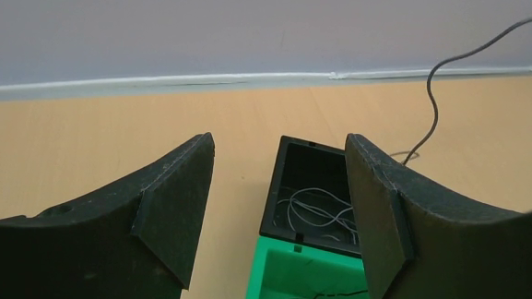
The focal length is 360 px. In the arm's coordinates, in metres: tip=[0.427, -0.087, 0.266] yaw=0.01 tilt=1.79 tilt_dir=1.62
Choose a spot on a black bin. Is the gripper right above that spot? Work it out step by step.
Black bin: at (307, 211)
Where the gripper would land: below the image
Gap right in the image ≈ 0.068 m
Gap up in the image ≈ 0.136 m
Image right, in the arm's axes = (cos(yaw), sin(yaw)) = (cos(0.01), sin(0.01)) = (1.000, 0.010)
Image up, in the arm's axes = (-sin(yaw), cos(yaw)) = (-0.010, 1.000)
Move = gap right × image right + gap up × image up = 0.068 × (1.000, 0.010) + 0.136 × (-0.010, 1.000) = (0.067, 0.137) m
New position = tip + move = (0.427, -0.087) + (0.067, 0.137) = (0.494, 0.050) m
Distance to move = √(0.067² + 0.137²) = 0.153 m
Lined up (within 0.02 m)? 0.153 ≥ 0.02, so no
